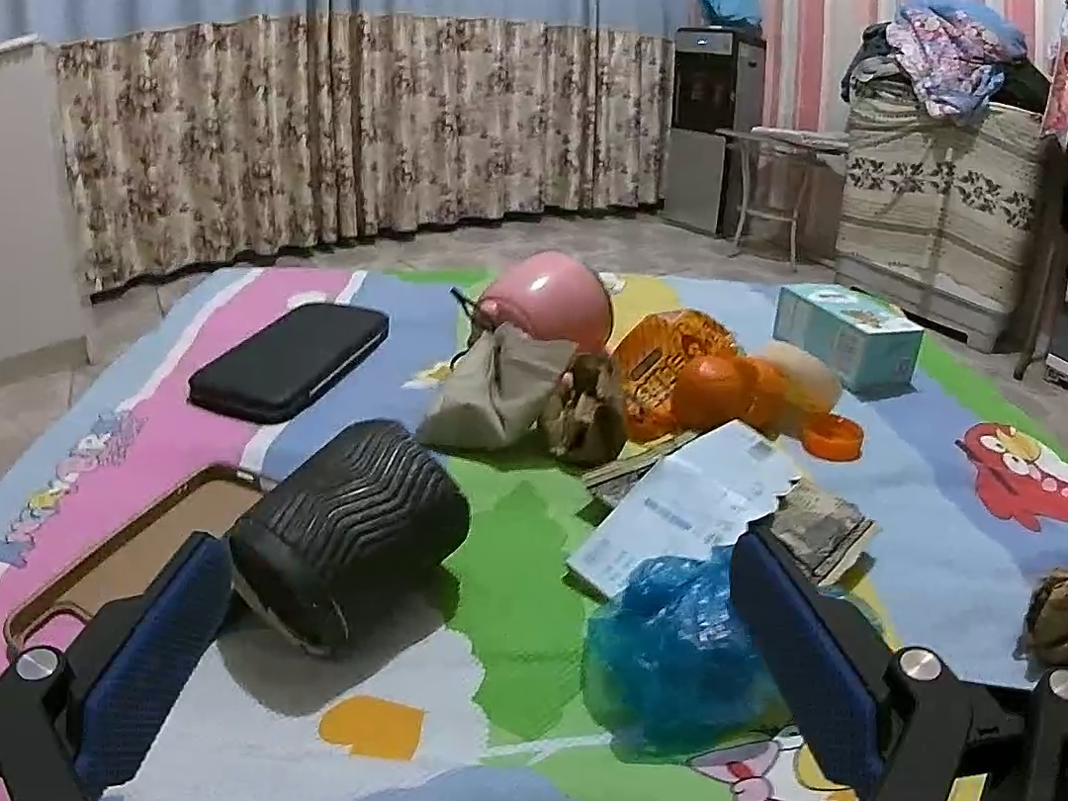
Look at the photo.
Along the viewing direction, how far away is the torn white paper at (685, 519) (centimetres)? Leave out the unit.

23.6

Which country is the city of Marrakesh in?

Marrakesh is in Morocco.

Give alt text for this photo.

A robot gripper reaches over a colorful cartoon-print sheet scattered with household items in a curtained room.

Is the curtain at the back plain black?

No, it has a brown and cream floral pattern with blue above.

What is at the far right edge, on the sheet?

A crumpled brown object, partly cut off

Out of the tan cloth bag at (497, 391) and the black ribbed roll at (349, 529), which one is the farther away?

tan cloth bag

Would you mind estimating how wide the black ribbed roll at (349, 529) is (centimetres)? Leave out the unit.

5.2

